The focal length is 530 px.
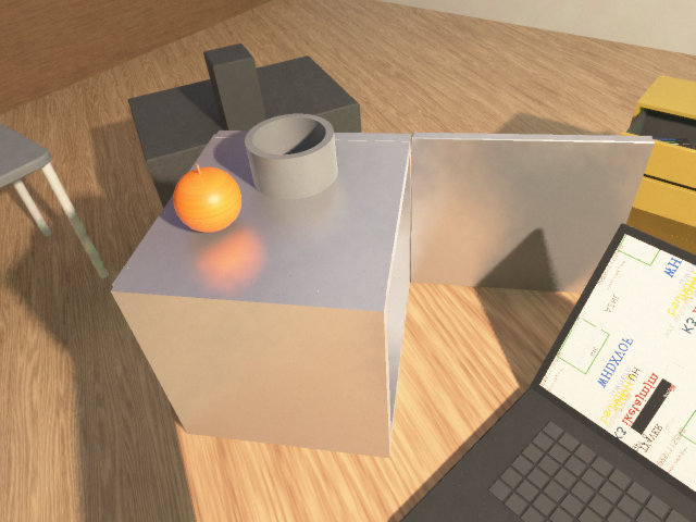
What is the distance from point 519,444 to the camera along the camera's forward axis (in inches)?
22.61

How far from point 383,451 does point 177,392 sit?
9.04 inches

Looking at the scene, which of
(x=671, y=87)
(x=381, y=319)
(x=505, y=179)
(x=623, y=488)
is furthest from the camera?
(x=671, y=87)

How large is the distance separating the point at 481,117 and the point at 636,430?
6.542ft

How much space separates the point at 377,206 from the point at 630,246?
26.9cm

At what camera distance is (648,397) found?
54.4 centimetres

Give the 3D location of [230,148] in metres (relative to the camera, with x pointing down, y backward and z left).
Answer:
(-0.133, -0.631, 0.140)

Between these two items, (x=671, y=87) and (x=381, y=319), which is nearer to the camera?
(x=381, y=319)

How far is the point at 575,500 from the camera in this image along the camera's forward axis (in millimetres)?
526

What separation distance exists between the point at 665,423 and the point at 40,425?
4.587ft

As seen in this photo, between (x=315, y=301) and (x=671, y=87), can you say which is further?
(x=671, y=87)

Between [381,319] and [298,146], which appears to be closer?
[381,319]

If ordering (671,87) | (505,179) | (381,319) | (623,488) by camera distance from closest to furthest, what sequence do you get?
(381,319)
(623,488)
(505,179)
(671,87)

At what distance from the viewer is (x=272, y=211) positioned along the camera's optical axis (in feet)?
1.75

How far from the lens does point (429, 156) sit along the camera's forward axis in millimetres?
631

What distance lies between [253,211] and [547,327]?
418 mm

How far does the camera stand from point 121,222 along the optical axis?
1976mm

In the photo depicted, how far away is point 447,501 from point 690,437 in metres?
0.24

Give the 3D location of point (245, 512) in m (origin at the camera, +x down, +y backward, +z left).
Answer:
(0.262, -0.554, 0.107)

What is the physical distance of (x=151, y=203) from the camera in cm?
204.9

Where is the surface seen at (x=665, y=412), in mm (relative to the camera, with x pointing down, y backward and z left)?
(152, -534, -318)

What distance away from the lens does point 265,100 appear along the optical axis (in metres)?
1.50

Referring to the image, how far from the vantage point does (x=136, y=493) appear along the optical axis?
1.21 m
